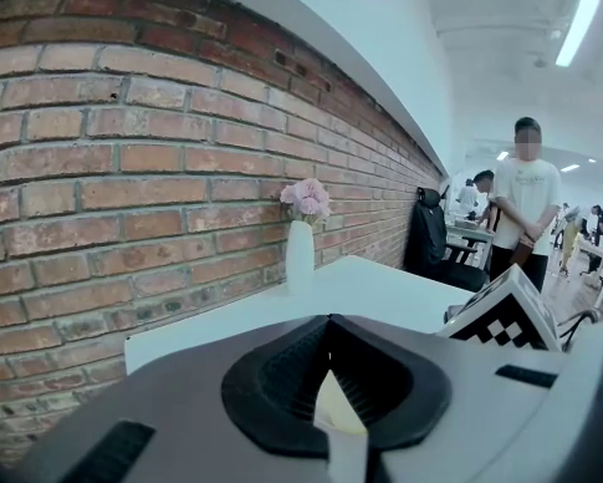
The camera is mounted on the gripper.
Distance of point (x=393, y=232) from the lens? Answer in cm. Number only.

114.6

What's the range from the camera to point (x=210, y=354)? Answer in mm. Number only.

72

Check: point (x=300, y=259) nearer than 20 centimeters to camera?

no

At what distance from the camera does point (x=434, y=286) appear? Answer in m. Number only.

0.521

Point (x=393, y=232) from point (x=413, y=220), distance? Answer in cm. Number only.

38.8

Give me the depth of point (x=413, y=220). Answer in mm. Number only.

1360

